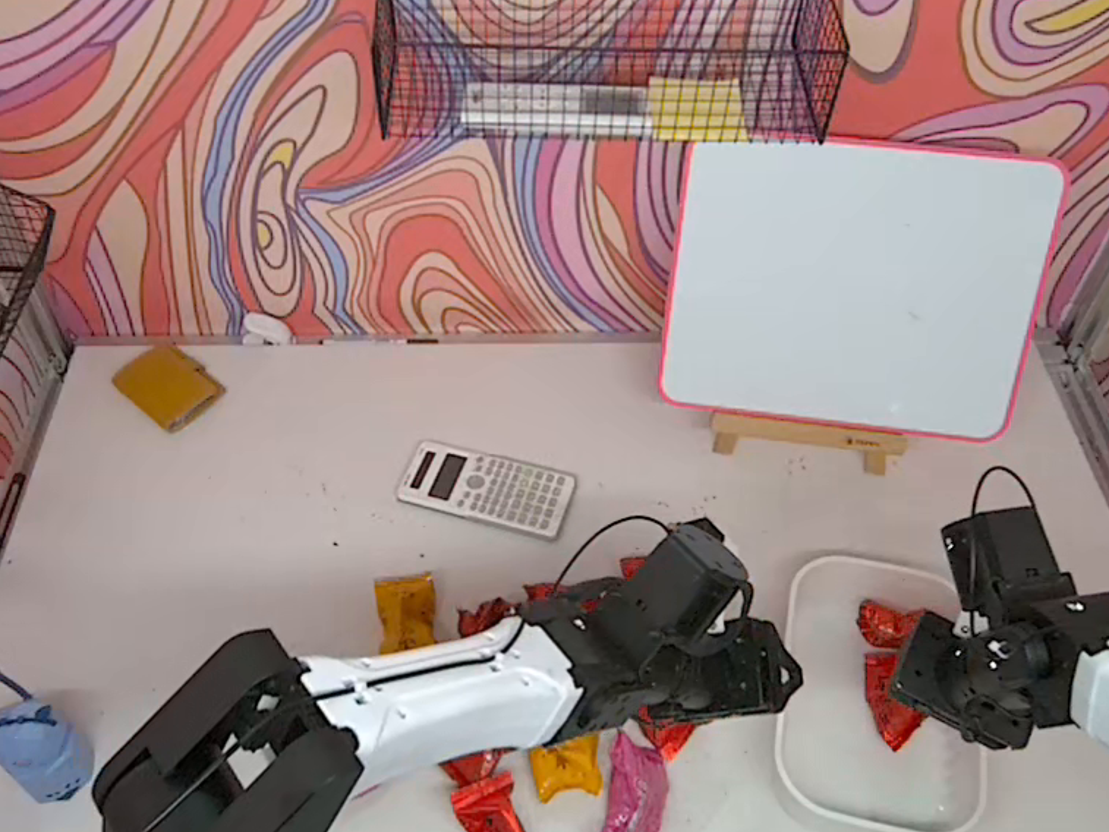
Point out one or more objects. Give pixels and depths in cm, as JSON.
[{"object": "yellow box in basket", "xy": [684, 109], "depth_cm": 83.6}, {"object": "wooden easel stand", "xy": [875, 446], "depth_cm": 106.6}, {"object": "pink framed whiteboard", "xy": [831, 281], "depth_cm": 103.2}, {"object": "white calculator", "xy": [517, 494], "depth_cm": 107.3}, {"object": "yellow sponge pad", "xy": [164, 380], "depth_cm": 118.1}]
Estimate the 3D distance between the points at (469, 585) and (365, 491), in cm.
15.8
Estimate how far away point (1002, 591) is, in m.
0.686
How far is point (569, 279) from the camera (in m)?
1.213
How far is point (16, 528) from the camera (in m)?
1.086
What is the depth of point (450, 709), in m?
0.553
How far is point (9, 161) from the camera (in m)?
1.073
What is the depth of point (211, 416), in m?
1.160
